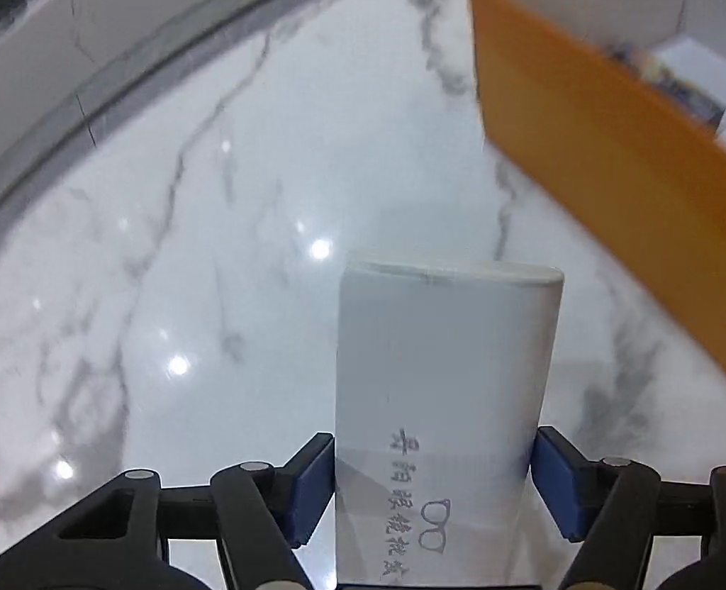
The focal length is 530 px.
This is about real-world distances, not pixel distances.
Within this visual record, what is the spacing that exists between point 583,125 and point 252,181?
0.23m

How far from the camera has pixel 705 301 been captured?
0.688 feet

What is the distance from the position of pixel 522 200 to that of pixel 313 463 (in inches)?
9.36

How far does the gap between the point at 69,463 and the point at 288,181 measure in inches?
9.62

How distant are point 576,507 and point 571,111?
19.2 cm

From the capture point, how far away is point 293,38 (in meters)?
0.45

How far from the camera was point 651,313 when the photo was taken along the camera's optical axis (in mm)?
250

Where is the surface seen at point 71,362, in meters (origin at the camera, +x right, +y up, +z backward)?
(-0.213, -0.046, -0.339)

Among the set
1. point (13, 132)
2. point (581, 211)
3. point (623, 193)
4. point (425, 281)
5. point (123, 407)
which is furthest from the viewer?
point (13, 132)

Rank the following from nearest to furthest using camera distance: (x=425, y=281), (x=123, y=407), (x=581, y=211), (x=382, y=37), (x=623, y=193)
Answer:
(x=425, y=281) → (x=623, y=193) → (x=581, y=211) → (x=123, y=407) → (x=382, y=37)

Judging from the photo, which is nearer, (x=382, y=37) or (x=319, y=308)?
(x=319, y=308)

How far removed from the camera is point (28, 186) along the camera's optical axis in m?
1.20

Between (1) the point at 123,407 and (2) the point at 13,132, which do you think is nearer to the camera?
(1) the point at 123,407

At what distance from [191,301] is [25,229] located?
0.804 ft

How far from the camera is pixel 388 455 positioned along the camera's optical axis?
0.12 metres

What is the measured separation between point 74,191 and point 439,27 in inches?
14.03

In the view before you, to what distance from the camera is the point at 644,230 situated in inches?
8.88

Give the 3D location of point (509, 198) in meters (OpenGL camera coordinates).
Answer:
(0.087, 0.058, -0.307)

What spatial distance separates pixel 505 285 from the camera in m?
0.11

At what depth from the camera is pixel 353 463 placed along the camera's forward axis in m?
0.12

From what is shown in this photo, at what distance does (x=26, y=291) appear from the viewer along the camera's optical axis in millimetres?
390

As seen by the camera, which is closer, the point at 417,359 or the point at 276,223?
the point at 417,359

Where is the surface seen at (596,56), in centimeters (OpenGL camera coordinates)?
(9.2, 9.9, -18.5)
